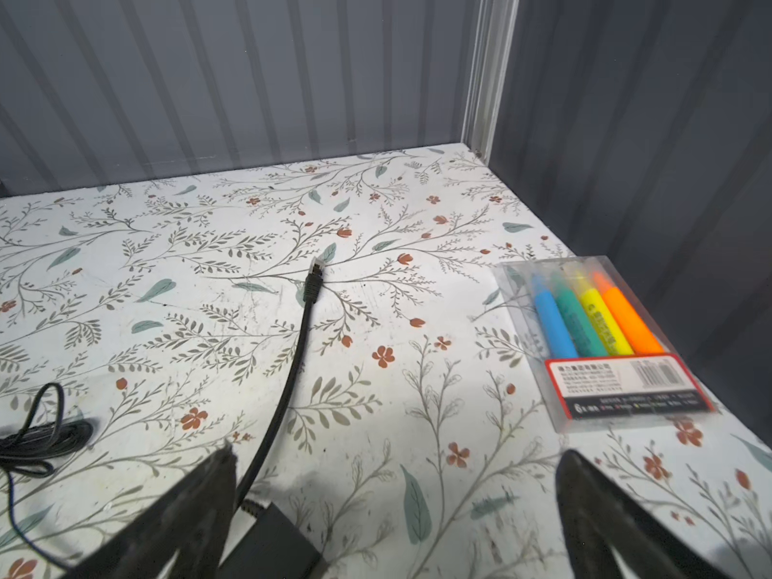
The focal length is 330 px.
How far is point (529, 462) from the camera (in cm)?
19.0
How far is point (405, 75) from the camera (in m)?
0.46
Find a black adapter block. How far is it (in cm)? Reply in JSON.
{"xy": [271, 546], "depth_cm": 14.5}
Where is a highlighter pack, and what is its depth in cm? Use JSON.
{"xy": [602, 321], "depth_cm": 24.0}
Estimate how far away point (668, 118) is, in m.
0.26
